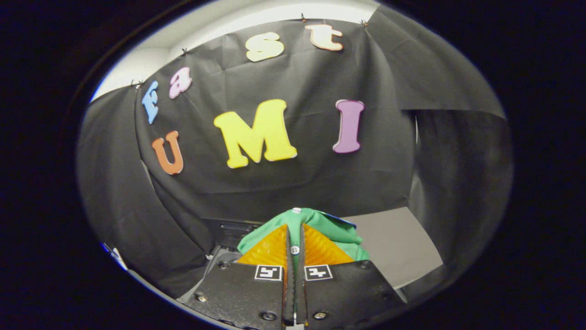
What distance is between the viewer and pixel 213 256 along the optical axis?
46.5 centimetres

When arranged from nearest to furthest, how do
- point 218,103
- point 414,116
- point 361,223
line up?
1. point 361,223
2. point 414,116
3. point 218,103

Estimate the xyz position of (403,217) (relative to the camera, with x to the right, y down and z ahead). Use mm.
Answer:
(323, 175, 333)

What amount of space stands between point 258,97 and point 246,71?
0.18 meters

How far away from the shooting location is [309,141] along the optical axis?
0.67 meters

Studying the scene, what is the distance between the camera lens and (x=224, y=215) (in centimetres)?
85.5

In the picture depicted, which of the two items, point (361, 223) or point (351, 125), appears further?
point (351, 125)

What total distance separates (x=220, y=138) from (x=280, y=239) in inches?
27.77

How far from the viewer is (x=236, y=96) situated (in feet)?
1.91

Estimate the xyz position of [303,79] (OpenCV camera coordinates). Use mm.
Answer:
(27, -449, 549)

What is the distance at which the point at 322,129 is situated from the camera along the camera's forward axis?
64.5 centimetres

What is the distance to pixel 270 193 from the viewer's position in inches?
30.35

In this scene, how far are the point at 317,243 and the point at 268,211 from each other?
0.77 m

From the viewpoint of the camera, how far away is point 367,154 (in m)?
0.68

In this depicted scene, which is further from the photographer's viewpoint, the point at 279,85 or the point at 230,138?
the point at 230,138

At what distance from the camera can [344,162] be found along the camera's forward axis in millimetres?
704

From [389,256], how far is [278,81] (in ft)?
2.66

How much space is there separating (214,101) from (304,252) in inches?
31.15

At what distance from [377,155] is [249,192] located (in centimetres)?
71.4

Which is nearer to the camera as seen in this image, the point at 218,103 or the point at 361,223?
the point at 361,223

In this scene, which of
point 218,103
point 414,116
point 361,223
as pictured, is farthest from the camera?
point 218,103

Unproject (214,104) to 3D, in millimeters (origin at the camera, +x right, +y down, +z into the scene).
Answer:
(-417, -358, 594)

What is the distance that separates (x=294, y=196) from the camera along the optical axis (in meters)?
0.78
